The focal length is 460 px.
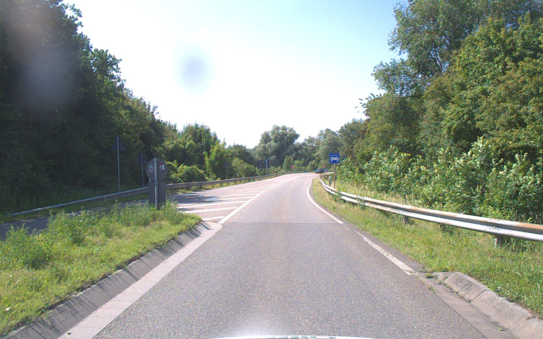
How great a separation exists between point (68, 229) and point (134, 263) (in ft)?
5.08

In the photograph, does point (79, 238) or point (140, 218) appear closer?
point (79, 238)

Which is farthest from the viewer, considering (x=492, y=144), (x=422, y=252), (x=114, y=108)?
(x=114, y=108)

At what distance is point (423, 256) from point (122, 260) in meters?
4.83

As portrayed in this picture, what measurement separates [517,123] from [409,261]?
11165 mm

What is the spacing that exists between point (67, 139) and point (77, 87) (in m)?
3.50

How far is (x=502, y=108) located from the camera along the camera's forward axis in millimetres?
16863

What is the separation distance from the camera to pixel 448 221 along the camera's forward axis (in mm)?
11092

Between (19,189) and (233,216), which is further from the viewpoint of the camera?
(19,189)

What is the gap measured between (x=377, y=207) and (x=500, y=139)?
499 cm

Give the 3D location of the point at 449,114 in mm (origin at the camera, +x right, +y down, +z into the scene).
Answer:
(8176, -2360, 21485)

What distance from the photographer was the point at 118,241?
7539mm

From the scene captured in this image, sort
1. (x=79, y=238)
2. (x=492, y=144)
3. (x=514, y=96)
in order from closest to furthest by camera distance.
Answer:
(x=79, y=238) < (x=492, y=144) < (x=514, y=96)

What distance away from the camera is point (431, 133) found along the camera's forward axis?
28.8 m

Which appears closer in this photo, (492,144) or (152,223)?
(152,223)

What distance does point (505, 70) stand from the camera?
19.2 metres

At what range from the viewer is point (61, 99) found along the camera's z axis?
2743 cm

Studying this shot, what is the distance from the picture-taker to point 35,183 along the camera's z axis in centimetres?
2178

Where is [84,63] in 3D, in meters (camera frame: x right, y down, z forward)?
(-11.97, -6.14, 28.50)

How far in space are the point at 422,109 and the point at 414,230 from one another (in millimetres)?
23781

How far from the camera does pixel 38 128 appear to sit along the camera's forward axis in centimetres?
2519

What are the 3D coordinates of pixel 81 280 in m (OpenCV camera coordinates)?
(-2.23, 1.25, 5.24)

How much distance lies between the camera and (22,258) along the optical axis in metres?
5.57
